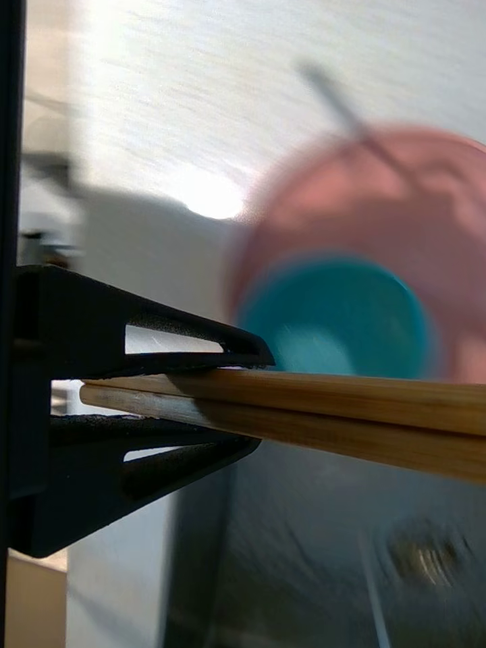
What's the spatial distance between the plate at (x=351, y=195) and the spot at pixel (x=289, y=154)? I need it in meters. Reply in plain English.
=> As the crow flies, the plate at (x=351, y=195) to the spot at pixel (x=289, y=154) is 0.050 meters.
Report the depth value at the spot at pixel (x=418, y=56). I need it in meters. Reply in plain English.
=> The camera is separated from the spot at pixel (x=418, y=56) by 0.262 meters.
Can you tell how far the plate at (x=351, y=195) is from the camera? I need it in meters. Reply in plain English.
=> The z-distance from the camera to the plate at (x=351, y=195) is 0.278 meters.
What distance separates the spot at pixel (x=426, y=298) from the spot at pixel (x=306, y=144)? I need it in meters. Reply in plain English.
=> A string stretched from the spot at pixel (x=426, y=298) to the spot at pixel (x=306, y=144) would measure 0.126 meters.
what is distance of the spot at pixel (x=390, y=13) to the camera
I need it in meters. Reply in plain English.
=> The spot at pixel (x=390, y=13) has a depth from the camera of 0.262 meters.
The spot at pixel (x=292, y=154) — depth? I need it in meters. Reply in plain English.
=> The camera sees the spot at pixel (x=292, y=154) at a depth of 0.291 meters.
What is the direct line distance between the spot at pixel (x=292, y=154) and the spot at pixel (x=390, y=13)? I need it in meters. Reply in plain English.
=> The real-world distance between the spot at pixel (x=292, y=154) and the spot at pixel (x=390, y=13) is approximately 0.092 meters.
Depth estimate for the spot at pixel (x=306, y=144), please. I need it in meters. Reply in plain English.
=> The camera sees the spot at pixel (x=306, y=144) at a depth of 0.287 meters.
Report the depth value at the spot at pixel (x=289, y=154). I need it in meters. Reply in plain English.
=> The spot at pixel (x=289, y=154) is at a depth of 0.291 meters.
